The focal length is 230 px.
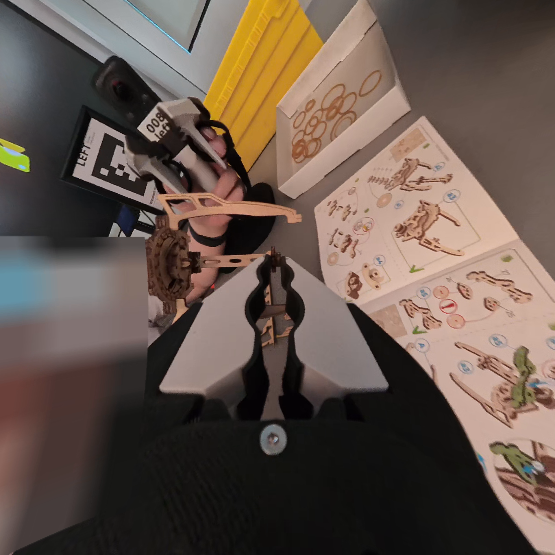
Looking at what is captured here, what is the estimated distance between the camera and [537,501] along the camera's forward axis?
12.0 cm

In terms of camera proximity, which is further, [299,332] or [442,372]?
[442,372]

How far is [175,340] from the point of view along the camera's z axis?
0.08 meters

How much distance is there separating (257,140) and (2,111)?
4.843ft

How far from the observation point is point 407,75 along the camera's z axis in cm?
24.7

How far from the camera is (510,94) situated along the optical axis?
6.76 inches

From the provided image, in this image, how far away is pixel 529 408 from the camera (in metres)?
0.13

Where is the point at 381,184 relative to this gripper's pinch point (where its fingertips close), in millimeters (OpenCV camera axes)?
(104, -79, 77)

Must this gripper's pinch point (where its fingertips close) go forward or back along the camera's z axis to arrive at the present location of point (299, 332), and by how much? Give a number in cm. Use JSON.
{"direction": "back", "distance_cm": 7.2}

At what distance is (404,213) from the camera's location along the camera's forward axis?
0.20m

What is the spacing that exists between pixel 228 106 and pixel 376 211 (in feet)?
1.09

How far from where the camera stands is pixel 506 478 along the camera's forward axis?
13.0 cm

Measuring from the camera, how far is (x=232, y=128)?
1.386 ft

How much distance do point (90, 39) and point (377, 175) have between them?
2885 mm

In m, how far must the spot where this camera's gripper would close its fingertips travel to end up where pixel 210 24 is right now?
2.88

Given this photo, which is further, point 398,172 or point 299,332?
point 398,172

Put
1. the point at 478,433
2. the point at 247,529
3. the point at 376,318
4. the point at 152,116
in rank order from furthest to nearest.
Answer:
the point at 152,116, the point at 376,318, the point at 478,433, the point at 247,529

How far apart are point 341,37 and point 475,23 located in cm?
17.6

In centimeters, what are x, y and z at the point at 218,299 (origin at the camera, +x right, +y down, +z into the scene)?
(-2.5, 0.9, 9.7)

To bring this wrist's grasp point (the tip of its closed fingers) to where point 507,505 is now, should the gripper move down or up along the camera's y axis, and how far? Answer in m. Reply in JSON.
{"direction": "down", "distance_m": 0.138}

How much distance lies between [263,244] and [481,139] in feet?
0.92

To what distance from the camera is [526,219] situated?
0.15 m

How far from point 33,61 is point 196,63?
1644mm

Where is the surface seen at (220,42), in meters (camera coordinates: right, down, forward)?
(-0.508, -2.098, 2.082)

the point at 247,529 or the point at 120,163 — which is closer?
the point at 247,529

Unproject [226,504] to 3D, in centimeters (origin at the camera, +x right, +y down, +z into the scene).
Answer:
(-0.9, 4.0, 4.1)

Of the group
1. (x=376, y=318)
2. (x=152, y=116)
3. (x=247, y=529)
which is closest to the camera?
(x=247, y=529)
